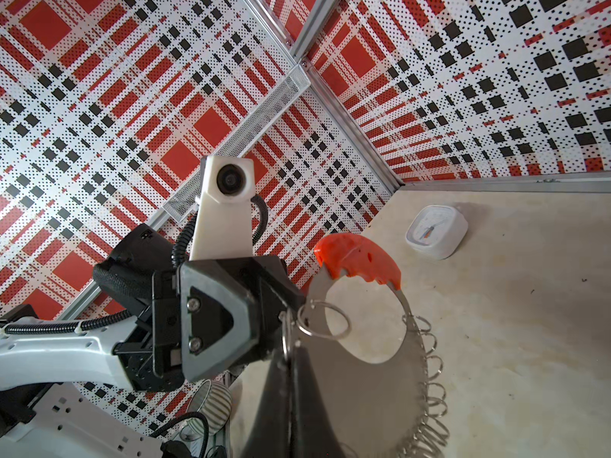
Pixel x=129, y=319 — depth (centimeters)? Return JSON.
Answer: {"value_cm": 24.4}
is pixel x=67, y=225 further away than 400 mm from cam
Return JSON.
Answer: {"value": true}
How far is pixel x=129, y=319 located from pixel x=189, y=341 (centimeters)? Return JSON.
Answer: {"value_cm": 14.3}
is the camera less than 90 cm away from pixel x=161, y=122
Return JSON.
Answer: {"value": true}
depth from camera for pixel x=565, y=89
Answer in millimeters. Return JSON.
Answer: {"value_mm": 374}
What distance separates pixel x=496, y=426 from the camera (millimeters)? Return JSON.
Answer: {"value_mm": 285}
